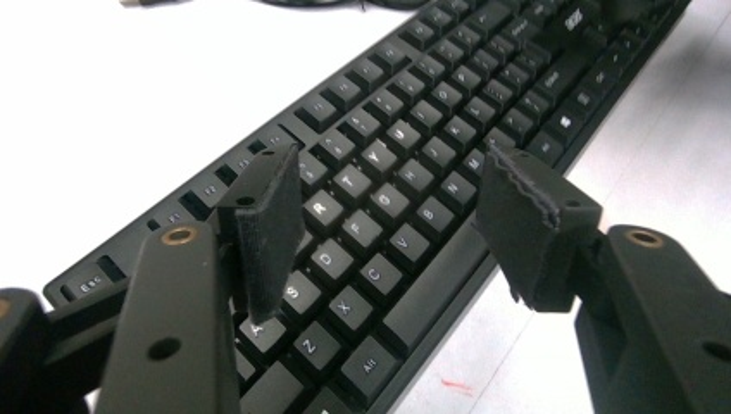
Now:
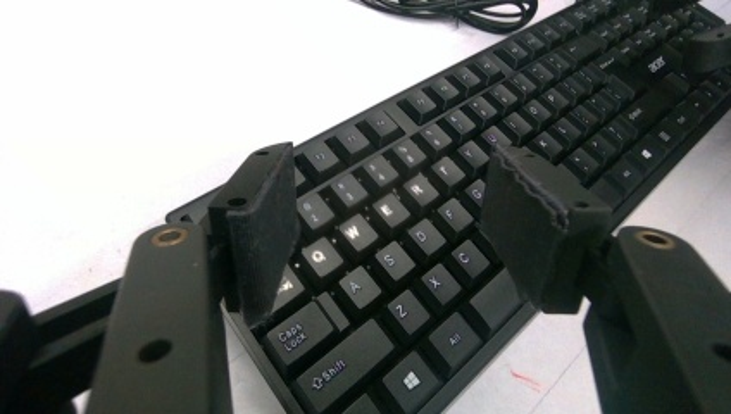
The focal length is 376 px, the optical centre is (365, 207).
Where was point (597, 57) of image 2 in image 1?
[509, 22]
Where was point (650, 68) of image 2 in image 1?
[567, 24]
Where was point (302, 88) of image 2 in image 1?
[197, 109]
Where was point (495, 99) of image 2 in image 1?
[400, 89]
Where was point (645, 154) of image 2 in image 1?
[564, 122]
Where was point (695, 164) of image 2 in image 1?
[619, 120]
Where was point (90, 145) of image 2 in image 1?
out of view
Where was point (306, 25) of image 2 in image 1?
[196, 34]
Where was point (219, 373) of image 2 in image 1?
on the gripper
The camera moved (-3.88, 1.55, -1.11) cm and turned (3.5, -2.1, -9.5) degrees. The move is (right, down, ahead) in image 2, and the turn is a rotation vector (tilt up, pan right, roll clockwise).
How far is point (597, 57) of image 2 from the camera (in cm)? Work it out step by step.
Match in image 1: (509, 22)
Lens distortion: small
With the camera's turn undone = (509, 22) rotated by (-3.5, 2.1, 9.5) degrees = (548, 74)
Shift in x = 548 − 597 = -49 px
Pixels from centre = 548 − 365 = 183 px
Depth = (focal length × move right − pixels from centre × move ahead) / shift = (376 × (-3.88) − 183 × (-1.11)) / (-49) = (-1458.88 − (-203.13)) / (-49) = -1255.75 / (-49) = 25.6 cm
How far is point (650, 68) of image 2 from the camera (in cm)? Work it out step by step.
Match in image 1: (567, 24)
Lens distortion: small
With the camera's turn undone = (567, 24) rotated by (-3.5, 2.1, 9.5) degrees = (605, 84)
Shift in x = 605 − 650 = -45 px
Pixels from centre = 605 − 365 = 240 px
Depth = (focal length × move right − pixels from centre × move ahead) / shift = (376 × (-3.88) − 240 × (-1.11)) / (-45) = (-1458.88 − (-266.4)) / (-45) = -1192.48 / (-45) = 26.5 cm
